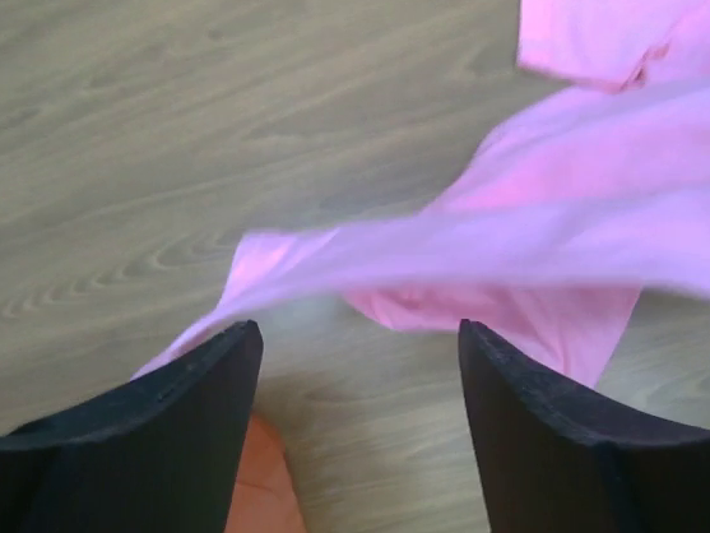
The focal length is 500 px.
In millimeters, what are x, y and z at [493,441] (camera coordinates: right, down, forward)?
(30, 38, 105)

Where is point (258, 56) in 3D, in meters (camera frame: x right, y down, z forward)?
(-0.080, -0.173, 0.418)

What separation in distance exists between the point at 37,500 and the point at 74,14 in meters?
0.516

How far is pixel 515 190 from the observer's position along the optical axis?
36.5 centimetres

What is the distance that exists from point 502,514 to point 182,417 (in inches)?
2.61

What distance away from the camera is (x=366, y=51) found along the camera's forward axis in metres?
0.399

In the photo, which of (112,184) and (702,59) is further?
(112,184)

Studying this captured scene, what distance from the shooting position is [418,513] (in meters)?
0.394

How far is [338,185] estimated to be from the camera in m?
0.405

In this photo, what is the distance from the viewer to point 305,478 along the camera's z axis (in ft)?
1.355

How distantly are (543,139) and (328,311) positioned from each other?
21.1cm

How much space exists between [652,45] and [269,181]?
0.308 metres

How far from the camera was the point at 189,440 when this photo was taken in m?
0.096

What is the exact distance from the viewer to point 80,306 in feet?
1.494

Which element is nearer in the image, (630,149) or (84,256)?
(630,149)

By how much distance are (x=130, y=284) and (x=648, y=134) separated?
0.430 meters

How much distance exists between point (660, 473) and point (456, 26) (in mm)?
399

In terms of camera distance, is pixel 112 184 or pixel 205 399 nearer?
pixel 205 399

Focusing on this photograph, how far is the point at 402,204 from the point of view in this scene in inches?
15.52

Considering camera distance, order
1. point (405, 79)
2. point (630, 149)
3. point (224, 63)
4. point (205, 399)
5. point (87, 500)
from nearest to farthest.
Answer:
point (87, 500)
point (205, 399)
point (630, 149)
point (405, 79)
point (224, 63)

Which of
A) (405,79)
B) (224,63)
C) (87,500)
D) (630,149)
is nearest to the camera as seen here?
(87,500)

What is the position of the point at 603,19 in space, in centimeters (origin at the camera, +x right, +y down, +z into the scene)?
(18.4, -18.2, 35.9)

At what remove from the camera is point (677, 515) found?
46 millimetres
